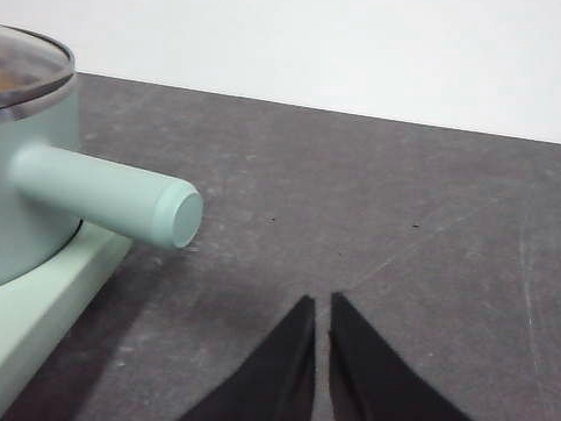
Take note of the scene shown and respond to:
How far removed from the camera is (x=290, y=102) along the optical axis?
2.417ft

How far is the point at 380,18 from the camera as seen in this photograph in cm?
66.2

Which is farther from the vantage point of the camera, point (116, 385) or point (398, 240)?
point (398, 240)

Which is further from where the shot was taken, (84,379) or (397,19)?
(397,19)

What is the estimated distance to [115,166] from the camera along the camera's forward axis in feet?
0.787

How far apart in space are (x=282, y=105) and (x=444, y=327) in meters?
0.454

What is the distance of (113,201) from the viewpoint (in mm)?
226

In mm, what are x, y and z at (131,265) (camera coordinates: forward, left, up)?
(379, 103, -38)

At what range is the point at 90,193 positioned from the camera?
0.232m

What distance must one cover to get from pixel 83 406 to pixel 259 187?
267 millimetres

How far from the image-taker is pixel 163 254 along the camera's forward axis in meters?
0.395

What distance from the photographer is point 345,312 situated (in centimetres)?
11.0

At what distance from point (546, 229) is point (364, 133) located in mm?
259

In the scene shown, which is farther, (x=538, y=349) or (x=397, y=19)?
(x=397, y=19)

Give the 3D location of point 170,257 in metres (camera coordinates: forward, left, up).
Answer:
(0.391, 0.080, -0.034)

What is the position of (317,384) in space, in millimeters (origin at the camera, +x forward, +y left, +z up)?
(299, -21, -98)

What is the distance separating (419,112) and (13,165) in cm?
57.4

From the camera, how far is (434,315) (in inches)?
14.08

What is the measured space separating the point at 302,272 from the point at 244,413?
12.32 inches

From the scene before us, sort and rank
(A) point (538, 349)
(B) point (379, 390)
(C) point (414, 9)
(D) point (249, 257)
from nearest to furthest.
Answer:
(B) point (379, 390)
(A) point (538, 349)
(D) point (249, 257)
(C) point (414, 9)

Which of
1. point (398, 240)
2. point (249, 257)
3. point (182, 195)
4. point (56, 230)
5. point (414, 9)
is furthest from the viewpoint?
point (414, 9)

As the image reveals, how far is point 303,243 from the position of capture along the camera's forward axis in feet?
1.385

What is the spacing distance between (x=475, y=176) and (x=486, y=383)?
0.316 m
